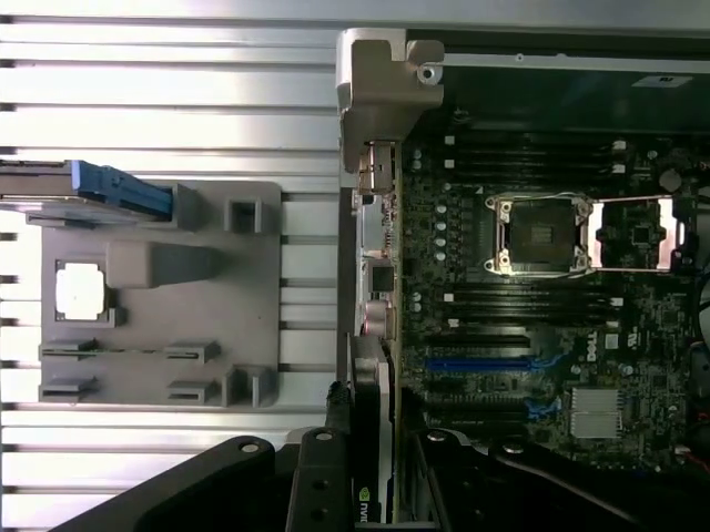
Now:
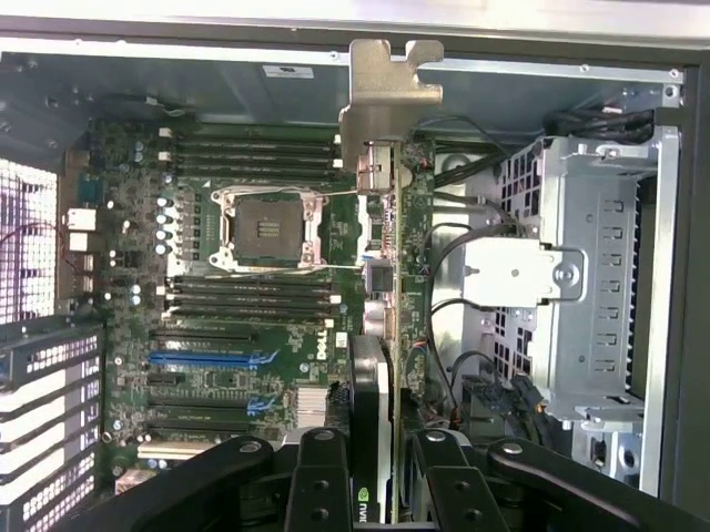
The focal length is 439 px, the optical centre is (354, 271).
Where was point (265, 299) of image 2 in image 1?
[539, 303]
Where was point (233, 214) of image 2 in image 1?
[507, 220]
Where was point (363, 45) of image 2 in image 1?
moved
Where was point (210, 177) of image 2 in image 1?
[482, 184]
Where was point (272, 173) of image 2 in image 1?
[545, 179]
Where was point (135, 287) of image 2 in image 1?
[416, 295]
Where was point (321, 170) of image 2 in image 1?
[592, 175]
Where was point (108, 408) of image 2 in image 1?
hidden
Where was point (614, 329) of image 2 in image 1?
out of view
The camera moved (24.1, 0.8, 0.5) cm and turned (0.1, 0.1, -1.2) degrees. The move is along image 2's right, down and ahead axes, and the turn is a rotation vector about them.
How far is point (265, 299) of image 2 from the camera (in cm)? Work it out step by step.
In image 1: (539, 303)
Lens distortion: small
Corrected for the turn = (539, 303) rotated by (-0.1, -0.1, 1.2) degrees = (537, 308)
Shift in x = 537 - 265 = 272 px
Pixels from centre = 537 - 354 = 183 px
Depth = (focal length × move right - pixels from centre × move ahead) / shift = (439 × 24.1 - 183 × 0.5) / 272 = (10579.9 - 91.5) / 272 = 10488.4 / 272 = 38.6 cm
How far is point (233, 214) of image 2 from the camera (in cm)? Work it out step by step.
In image 1: (507, 220)
Lens distortion: small
Corrected for the turn = (507, 220) rotated by (-0.1, -0.1, 1.2) degrees = (507, 224)
Shift in x = 507 - 233 = 274 px
Pixels from centre = 507 - 354 = 153 px
Depth = (focal length × move right - pixels from centre × move ahead) / shift = (439 × 24.1 - 153 × 0.5) / 274 = (10579.9 - 76.5) / 274 = 10503.4 / 274 = 38.3 cm
